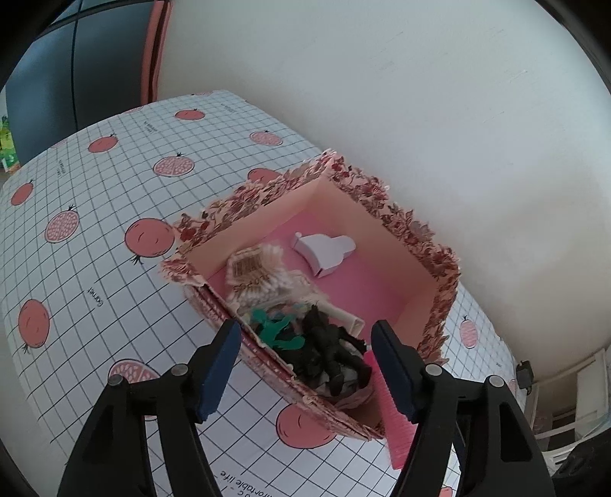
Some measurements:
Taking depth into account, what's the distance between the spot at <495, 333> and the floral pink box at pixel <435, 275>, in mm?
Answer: About 334 millimeters.
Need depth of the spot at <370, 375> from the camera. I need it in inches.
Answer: About 6.4 inches.
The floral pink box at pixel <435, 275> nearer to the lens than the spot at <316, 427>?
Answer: No.
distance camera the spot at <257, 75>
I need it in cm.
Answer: About 52.3 centimeters.
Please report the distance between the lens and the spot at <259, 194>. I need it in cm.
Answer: About 21.1 centimeters.
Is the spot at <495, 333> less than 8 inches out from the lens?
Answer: No.
